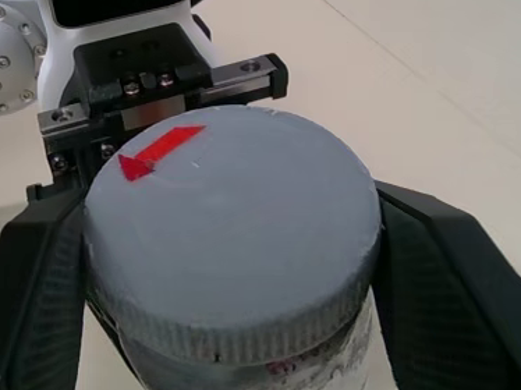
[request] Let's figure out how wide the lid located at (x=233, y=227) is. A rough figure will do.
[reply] 2 inches
